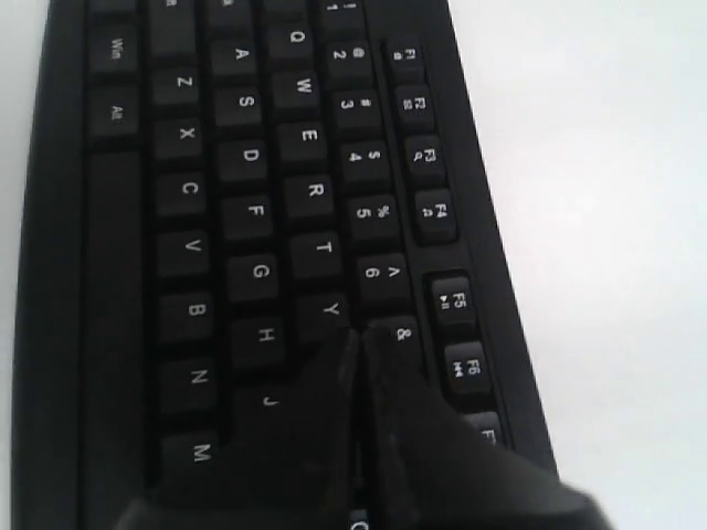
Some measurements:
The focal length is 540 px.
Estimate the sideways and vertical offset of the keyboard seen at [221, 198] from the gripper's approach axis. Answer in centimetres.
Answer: Go 4.1 cm left and 2.8 cm up.
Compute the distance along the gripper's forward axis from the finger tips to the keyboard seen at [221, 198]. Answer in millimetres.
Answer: About 61 mm, forward only.
